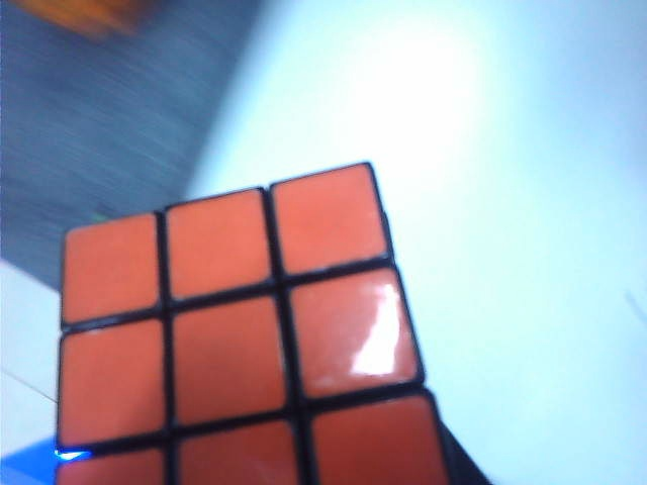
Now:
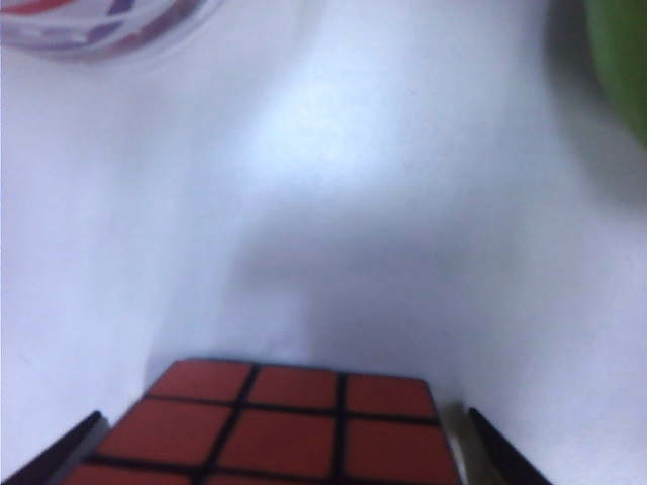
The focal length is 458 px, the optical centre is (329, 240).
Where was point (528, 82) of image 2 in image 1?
out of view
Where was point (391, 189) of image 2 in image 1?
out of view
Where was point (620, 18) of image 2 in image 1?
out of view
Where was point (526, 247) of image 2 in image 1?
out of view
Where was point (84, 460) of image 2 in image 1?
on the gripper
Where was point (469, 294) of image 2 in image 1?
out of view
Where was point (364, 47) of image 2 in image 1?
out of view
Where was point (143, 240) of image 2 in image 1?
out of view
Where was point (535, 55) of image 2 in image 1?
out of view
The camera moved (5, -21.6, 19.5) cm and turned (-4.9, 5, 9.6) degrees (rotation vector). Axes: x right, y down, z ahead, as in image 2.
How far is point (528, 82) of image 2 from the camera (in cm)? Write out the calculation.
Match in image 1: out of view, so can't triangulate
Estimated depth: about 8.6 cm
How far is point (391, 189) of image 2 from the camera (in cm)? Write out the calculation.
Match in image 1: out of view, so can't triangulate
Estimated depth: about 9.2 cm
